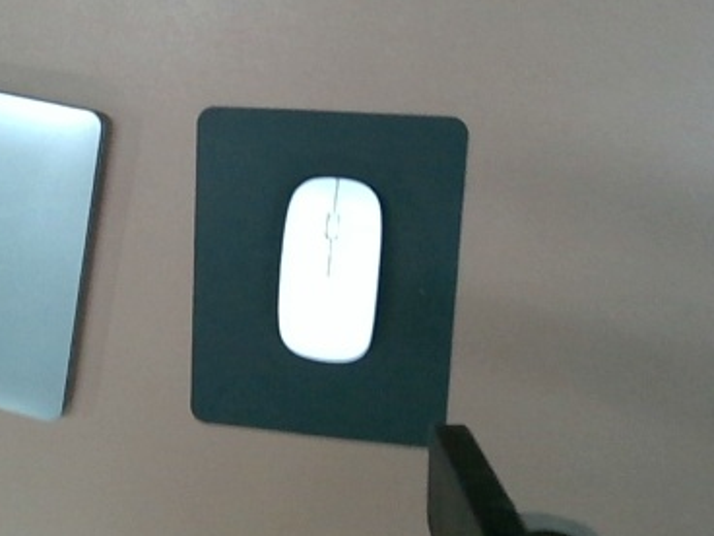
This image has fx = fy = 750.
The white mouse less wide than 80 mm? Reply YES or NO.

YES.

